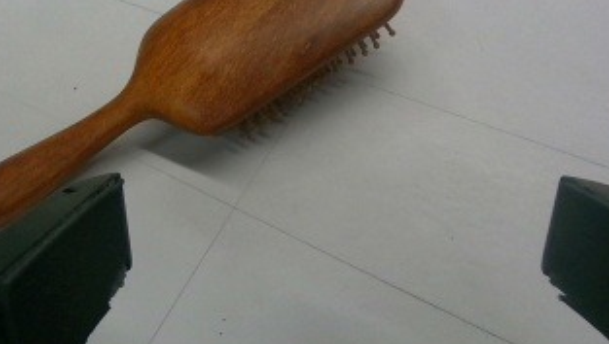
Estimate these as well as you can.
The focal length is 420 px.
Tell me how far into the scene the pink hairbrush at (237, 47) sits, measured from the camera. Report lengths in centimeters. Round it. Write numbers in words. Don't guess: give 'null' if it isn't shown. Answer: null
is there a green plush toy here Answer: No.
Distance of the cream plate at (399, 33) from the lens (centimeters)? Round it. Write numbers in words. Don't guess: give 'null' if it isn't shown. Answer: null
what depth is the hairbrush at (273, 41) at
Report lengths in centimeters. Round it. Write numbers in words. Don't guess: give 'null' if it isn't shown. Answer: Nineteen centimetres.
